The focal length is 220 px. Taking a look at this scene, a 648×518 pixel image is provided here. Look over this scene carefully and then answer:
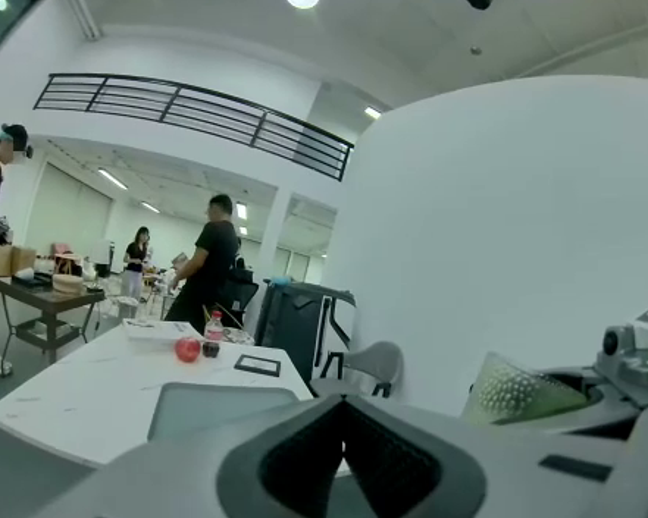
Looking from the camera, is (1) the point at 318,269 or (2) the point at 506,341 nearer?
(2) the point at 506,341

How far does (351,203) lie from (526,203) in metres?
2.231

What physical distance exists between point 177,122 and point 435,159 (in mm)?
3669

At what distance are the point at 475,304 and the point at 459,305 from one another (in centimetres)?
9.9

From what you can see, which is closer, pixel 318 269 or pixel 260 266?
pixel 260 266

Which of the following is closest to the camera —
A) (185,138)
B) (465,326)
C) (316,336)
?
(465,326)

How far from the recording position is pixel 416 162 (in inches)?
73.85

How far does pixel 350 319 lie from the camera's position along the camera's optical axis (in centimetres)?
175.2

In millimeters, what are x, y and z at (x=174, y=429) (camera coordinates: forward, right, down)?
(305, -291, 310)

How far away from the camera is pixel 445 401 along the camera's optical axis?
0.928 metres

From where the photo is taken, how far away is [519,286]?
0.807m

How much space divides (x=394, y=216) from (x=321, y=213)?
2304 millimetres

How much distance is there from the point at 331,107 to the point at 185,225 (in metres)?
4.776

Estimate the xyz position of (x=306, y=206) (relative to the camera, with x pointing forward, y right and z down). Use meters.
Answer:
(3.828, -0.306, -0.915)

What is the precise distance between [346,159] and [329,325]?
2.999 metres

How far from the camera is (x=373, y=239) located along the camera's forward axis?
84.39 inches

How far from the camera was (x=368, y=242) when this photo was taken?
2242 mm

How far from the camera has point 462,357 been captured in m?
0.953

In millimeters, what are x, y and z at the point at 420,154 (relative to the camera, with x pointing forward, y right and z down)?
(1839, 855, -963)

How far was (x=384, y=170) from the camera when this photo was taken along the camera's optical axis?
7.813 feet

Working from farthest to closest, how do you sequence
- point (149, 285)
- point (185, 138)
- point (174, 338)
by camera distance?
point (149, 285)
point (185, 138)
point (174, 338)

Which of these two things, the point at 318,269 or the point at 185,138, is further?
the point at 318,269

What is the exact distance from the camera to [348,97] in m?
3.846
